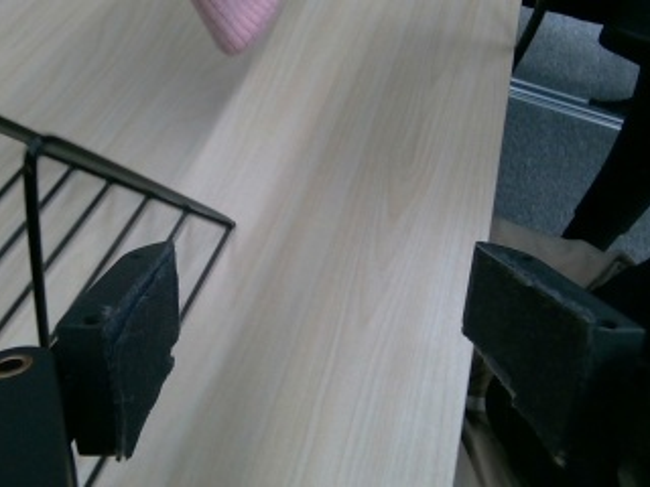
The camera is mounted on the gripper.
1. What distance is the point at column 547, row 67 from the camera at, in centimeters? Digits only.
164.1
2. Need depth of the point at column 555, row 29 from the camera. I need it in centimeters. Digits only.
176.6
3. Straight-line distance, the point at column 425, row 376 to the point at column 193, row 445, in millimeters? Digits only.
140
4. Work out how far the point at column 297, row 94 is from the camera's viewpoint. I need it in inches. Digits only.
14.8
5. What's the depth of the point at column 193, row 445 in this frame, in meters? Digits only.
0.232
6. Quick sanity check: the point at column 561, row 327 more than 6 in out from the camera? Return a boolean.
false
